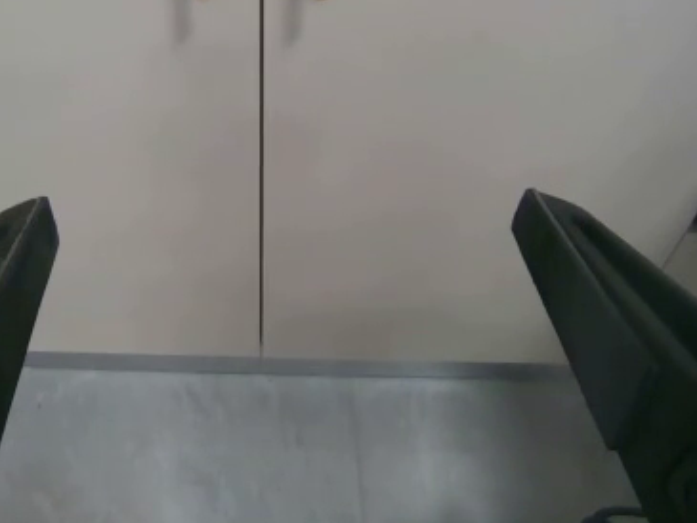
Relative to the camera, the spot at (484, 468) sits at a depth of 85.3 centimetres.
Looking at the spot at (291, 468) and the spot at (619, 149), what sits nearer the lens is the spot at (619, 149).
Comparing the spot at (373, 273) with the spot at (14, 46), the object at greater depth is the spot at (373, 273).
Looking through the camera, the spot at (350, 296) is about 70.8 centimetres away.
The distance between the camera and the spot at (615, 195) comes out to 63.1 centimetres.
